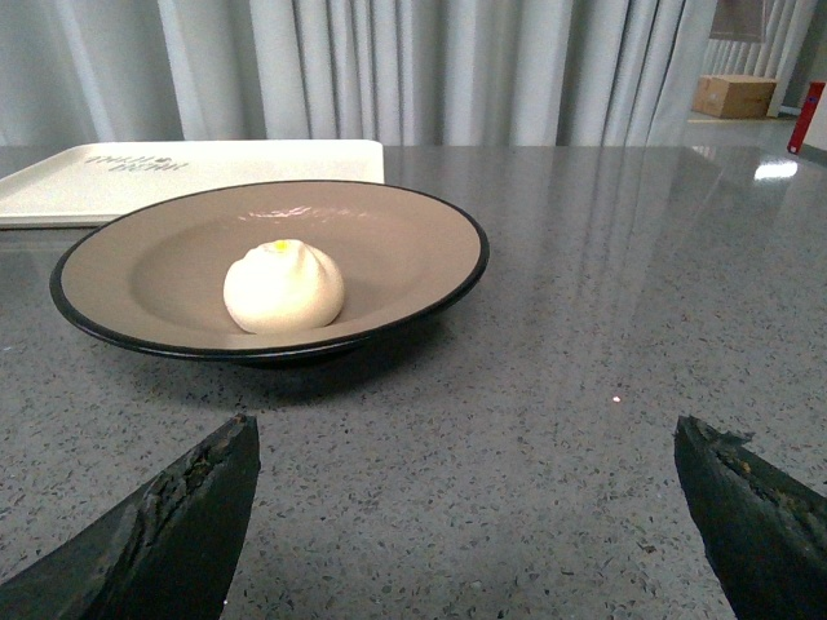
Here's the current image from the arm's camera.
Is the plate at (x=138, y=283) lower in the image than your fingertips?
No
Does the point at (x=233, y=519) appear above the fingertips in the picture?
No
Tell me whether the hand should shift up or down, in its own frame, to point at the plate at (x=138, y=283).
Down
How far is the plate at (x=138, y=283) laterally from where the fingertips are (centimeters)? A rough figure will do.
Left 16cm
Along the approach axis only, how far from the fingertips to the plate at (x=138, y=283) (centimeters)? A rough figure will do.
18cm
